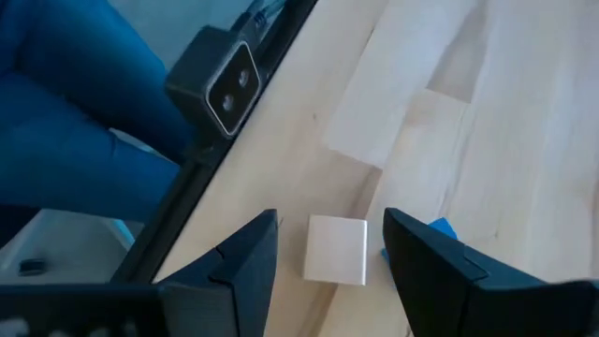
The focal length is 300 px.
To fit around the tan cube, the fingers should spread 2.8 cm.
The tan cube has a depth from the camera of 14.5 cm.
